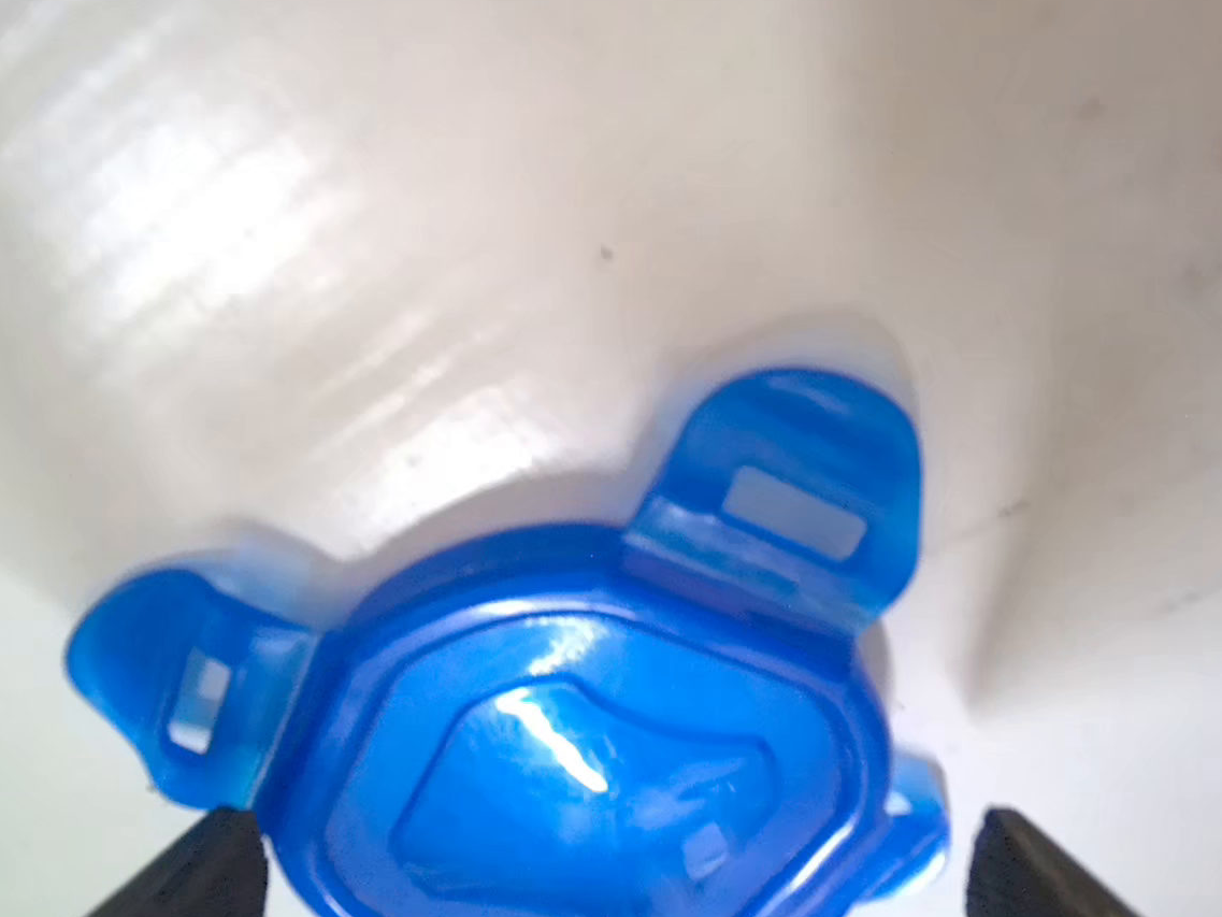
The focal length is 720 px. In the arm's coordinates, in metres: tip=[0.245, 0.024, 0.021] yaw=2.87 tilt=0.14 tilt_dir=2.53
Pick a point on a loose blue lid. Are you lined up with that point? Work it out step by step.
Loose blue lid: at (578, 777)
Going straight down, the gripper lands at: (611, 814)
Error right in the picture: about -0.004 m
Error up in the picture: about 0.007 m
Picture right, in the arm's axes = (cos(yaw), sin(yaw)) = (cos(2.87), sin(2.87)) = (-0.963, 0.268)
Picture up, in the arm's axes = (-sin(yaw), cos(yaw)) = (-0.268, -0.963)
Move = error right * picture right + error up * picture up = -0.004 * (-0.963, 0.268) + 0.007 * (-0.268, -0.963) = (0.002, -0.008) m
New position = tip + move = (0.245, 0.024) + (0.002, -0.008) = (0.247, 0.016) m
Distance to move = sqrt(0.002^2 + (-0.008)^2) = 0.008 m
Lined up (within 0.02 m)? 0.008 < 0.02, so yes
